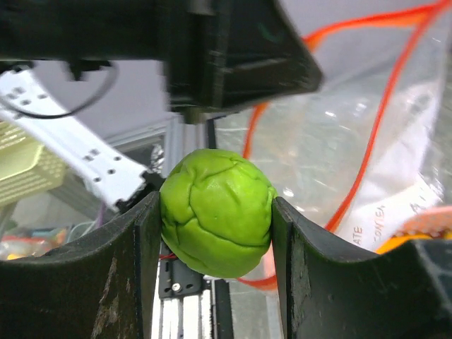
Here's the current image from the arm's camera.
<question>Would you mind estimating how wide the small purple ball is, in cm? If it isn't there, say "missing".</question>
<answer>missing</answer>
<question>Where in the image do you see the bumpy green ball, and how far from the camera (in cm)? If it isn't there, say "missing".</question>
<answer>(215, 212), 12.6 cm</answer>
